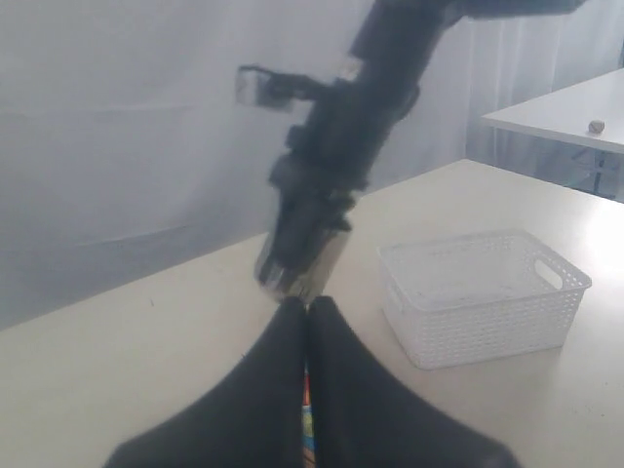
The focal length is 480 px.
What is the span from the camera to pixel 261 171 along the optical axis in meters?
1.119

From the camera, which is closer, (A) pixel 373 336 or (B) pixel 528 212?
(A) pixel 373 336

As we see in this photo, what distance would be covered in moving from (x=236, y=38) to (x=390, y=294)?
639 millimetres

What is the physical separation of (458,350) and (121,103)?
0.724 meters

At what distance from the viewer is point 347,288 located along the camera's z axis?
666mm

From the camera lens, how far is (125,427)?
1.576 feet

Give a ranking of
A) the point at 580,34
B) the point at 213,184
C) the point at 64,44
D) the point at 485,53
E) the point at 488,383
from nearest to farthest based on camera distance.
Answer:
1. the point at 488,383
2. the point at 64,44
3. the point at 213,184
4. the point at 485,53
5. the point at 580,34

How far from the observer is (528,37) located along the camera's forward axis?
60.12 inches

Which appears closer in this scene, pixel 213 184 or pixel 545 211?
pixel 545 211

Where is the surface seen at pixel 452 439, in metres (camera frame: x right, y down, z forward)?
(0.017, 0.027, 0.058)

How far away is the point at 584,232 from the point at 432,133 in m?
0.654

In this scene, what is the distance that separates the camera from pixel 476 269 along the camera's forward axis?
634 mm

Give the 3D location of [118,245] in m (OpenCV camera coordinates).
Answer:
(-0.400, 0.068, 1.007)

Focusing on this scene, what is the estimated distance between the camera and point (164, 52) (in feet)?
2.960

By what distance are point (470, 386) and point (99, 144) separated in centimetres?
75.3

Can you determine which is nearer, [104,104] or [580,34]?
[104,104]

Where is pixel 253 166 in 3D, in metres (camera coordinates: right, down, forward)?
(-0.131, -0.106, 1.102)

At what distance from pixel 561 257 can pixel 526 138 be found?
1294 mm

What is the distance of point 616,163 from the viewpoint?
1.745 metres

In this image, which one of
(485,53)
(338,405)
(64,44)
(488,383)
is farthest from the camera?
(485,53)

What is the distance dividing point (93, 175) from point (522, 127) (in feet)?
3.723

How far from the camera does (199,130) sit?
99.8 centimetres

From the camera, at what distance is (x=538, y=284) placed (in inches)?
22.98
